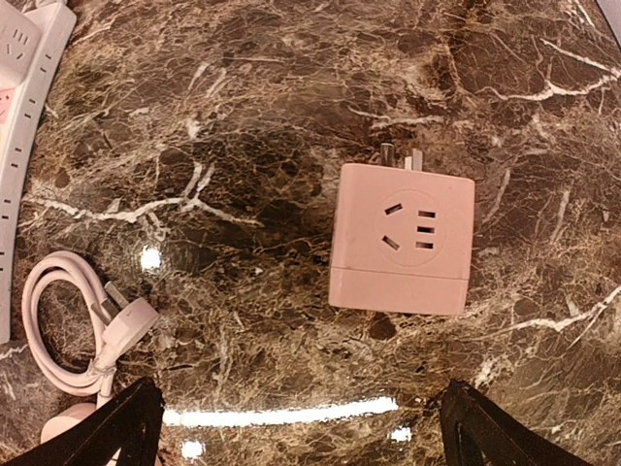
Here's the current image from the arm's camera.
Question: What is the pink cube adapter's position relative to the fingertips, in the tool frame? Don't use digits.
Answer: right: forty millimetres, then up: thirty millimetres, then forward: fifty-four millimetres

